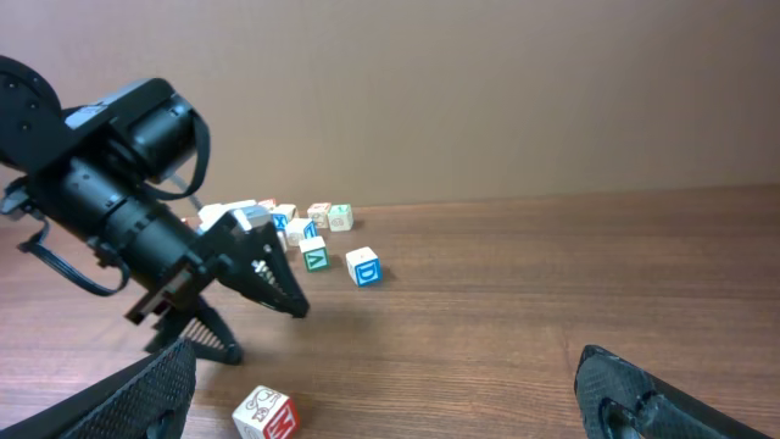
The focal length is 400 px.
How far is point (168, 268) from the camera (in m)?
0.278
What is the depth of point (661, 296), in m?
0.374
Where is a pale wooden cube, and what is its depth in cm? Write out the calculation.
Location: (266, 420)
Endpoints: (233, 412), (296, 412)
Size in pixels = 296 - 233 = 63 px
Physical size ≈ 4.5 cm
Depth = focal length * physical size / size in pixels = 400 * 4.5 / 63 = 28.6 cm
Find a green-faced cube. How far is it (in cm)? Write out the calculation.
Location: (312, 245)
Endpoints: (310, 238), (318, 269)
Size in pixels = sqrt((318 - 310)^2 + (269 - 238)^2) = 32 px
Physical size ≈ 4.2 cm
Depth = focal length * physical size / size in pixels = 400 * 4.2 / 32 = 52.5 cm
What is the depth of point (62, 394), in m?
0.361
